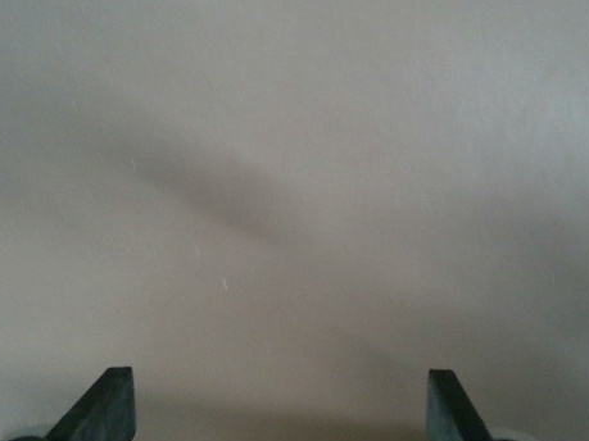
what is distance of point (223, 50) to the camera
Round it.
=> around 25 centimeters
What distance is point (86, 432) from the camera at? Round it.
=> around 12 centimeters
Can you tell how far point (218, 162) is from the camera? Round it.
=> around 27 centimeters
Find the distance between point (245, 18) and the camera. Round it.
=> around 25 centimeters
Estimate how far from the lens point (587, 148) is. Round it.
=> around 26 centimeters
